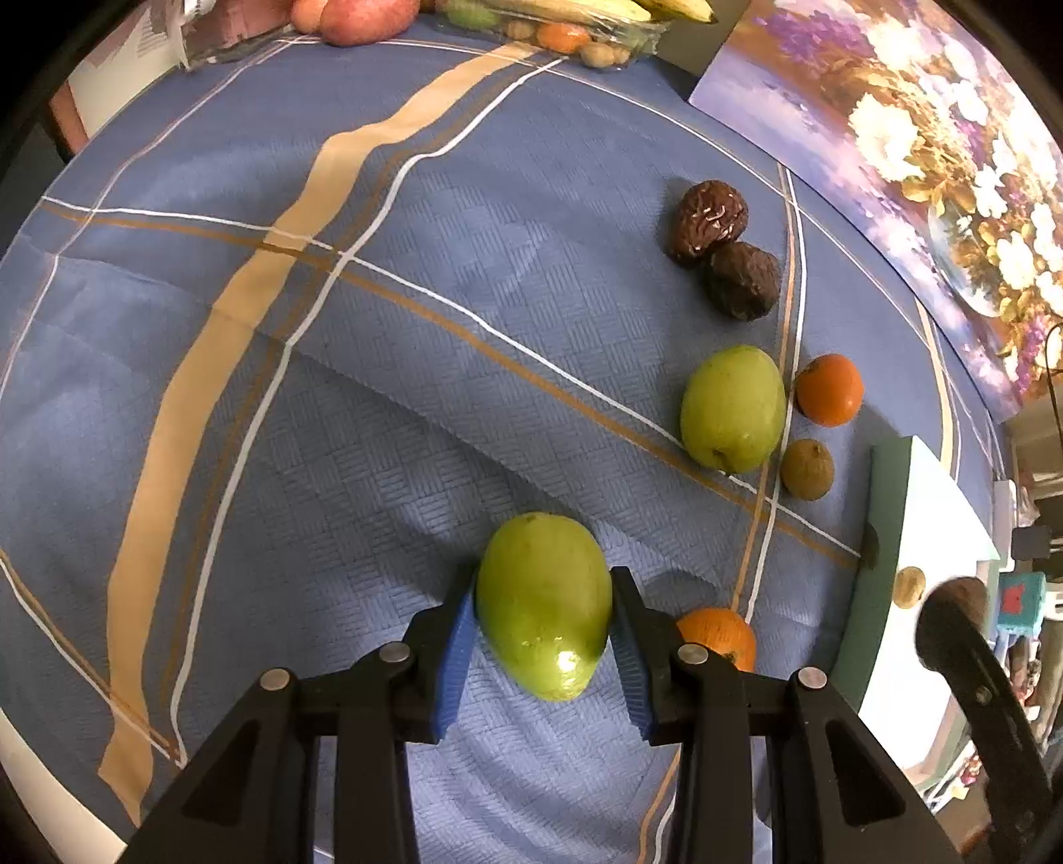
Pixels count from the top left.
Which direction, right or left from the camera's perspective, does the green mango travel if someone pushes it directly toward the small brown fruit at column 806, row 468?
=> right
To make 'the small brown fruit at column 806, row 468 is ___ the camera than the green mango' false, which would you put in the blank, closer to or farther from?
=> closer to
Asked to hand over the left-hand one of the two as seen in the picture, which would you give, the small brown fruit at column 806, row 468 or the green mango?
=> the green mango
